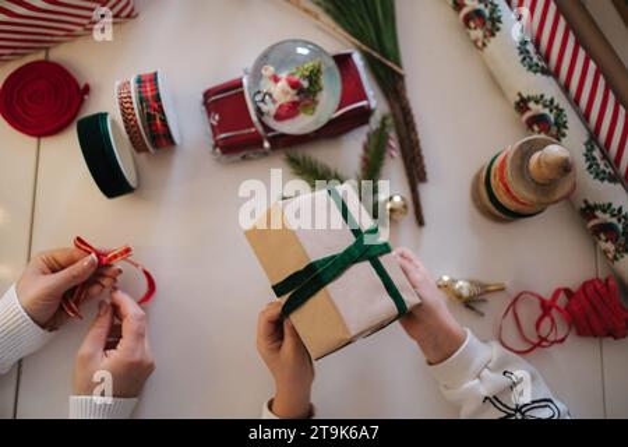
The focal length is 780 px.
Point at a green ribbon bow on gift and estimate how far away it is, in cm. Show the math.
Pixel: (338, 266)
Endpoints: (277, 295), (387, 243)
Size in pixels = sqrt((387 - 277)^2 + (295 - 243)^2) = 122 px
Actual size: about 11.9 cm
Depth = focal length * actual size / size in pixels = 780 * 11.9 / 122 = 76.1 cm
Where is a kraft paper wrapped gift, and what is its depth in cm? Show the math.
Pixel: (330, 268)
Endpoints: (281, 201), (374, 331)
Size in pixels = sqrt((374 - 281)^2 + (331 - 201)^2) = 160 px
Actual size: about 15.7 cm
Depth = focal length * actual size / size in pixels = 780 * 15.7 / 160 = 76.5 cm
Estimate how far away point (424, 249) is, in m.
0.990
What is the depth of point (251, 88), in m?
0.938
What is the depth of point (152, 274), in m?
0.980
